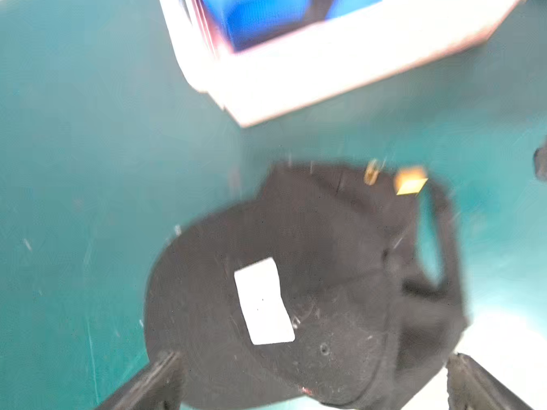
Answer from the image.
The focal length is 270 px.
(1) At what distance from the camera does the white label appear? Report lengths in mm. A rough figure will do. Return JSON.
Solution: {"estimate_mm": 193}
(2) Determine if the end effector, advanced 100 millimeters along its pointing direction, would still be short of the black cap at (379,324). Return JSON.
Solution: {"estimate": false}
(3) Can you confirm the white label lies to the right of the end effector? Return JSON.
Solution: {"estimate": false}
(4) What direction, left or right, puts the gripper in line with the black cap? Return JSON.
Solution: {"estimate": "right"}
